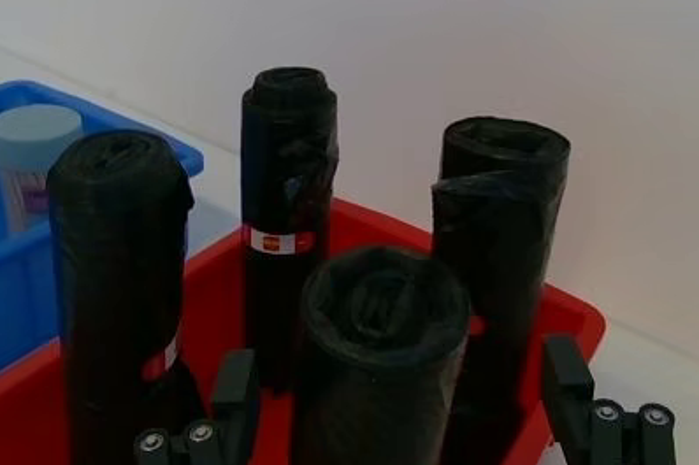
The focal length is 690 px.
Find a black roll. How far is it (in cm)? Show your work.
Position in the image: (383, 313)
Opposite edges: (297, 380), (451, 394)
Size in the image = √((451 − 297)² + (394 − 380)²) = 155 px
True size ≈ 3.7 cm
Depth = focal length × true size / size in the image = 690 × 3.7 / 155 = 16.5 cm
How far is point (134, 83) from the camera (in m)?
0.608
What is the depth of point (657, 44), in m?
0.357
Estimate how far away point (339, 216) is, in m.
0.382
